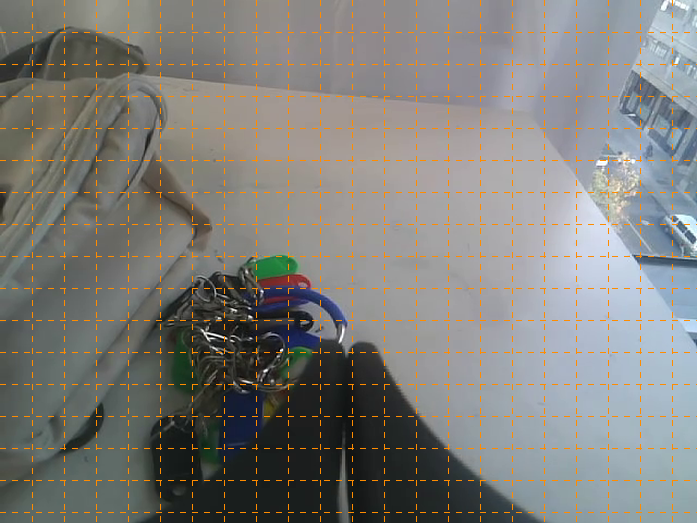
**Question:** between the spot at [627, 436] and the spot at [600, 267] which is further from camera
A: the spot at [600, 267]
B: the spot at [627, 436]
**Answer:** A: the spot at [600, 267]

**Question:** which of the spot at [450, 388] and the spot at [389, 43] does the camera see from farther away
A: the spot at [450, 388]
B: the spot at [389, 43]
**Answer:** B: the spot at [389, 43]

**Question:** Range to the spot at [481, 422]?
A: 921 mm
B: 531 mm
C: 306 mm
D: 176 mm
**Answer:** C: 306 mm

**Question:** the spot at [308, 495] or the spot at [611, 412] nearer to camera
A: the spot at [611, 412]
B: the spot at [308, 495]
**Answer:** B: the spot at [308, 495]

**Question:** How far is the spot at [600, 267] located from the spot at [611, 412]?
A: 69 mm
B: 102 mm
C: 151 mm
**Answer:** C: 151 mm

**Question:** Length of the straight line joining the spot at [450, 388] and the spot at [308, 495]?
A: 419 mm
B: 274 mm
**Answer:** B: 274 mm

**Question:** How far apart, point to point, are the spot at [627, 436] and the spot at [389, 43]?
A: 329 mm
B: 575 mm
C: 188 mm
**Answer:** B: 575 mm

